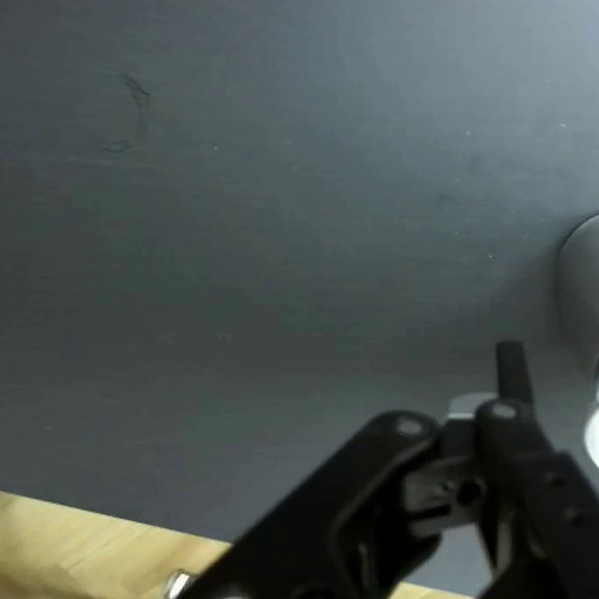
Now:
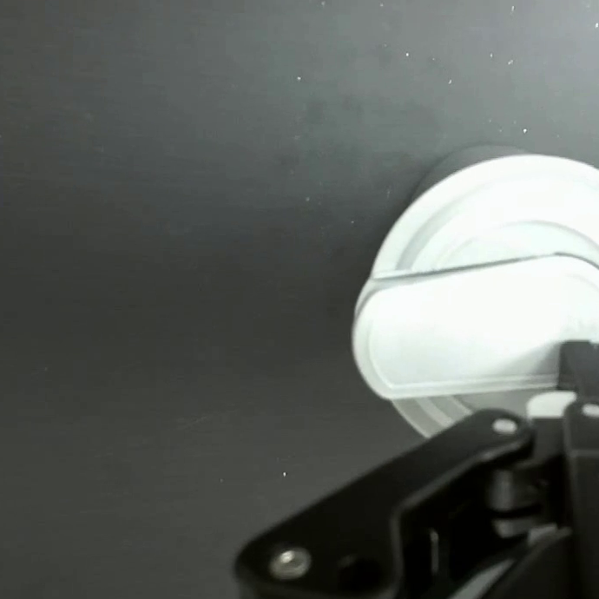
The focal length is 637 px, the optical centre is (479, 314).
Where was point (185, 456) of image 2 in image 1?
[319, 425]
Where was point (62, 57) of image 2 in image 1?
[278, 92]
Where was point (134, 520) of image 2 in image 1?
[270, 469]
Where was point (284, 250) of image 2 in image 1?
[430, 271]
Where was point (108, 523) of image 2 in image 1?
[248, 468]
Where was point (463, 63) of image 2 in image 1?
out of view
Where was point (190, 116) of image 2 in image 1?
[373, 153]
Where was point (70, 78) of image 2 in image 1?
[282, 110]
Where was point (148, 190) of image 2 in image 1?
[328, 208]
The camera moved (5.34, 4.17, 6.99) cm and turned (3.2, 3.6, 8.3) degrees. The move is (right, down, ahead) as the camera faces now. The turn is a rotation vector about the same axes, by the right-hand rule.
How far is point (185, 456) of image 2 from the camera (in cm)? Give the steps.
Same point in image 1: (319, 425)
Lens distortion: small
Without the rotation = (319, 425) rotated by (-3.2, -3.6, -8.3) degrees = (295, 490)
Parallax in x = 295 - 185 = 110 px
Pixels from centre = 295 - 479 = -184 px
Depth = (focal length × move right - pixels from centre × move ahead) / parallax = (637 × 5.34 - (-184) × 6.99) / 110 = (3401.58 - (-1286.16)) / 110 = 4687.74 / 110 = 42.6 cm
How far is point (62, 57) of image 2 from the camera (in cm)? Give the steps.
Same point in image 1: (278, 92)
Lens distortion: small
Without the rotation = (278, 92) rotated by (-3.2, -3.6, -8.3) degrees = (209, 161)
Parallax in x = 209 - 62 = 147 px
Pixels from centre = 209 - 479 = -270 px
Depth = (focal length × move right - pixels from centre × move ahead) / parallax = (637 × 5.34 - (-270) × 6.99) / 147 = (3401.58 - (-1887.3)) / 147 = 5288.88 / 147 = 36.0 cm
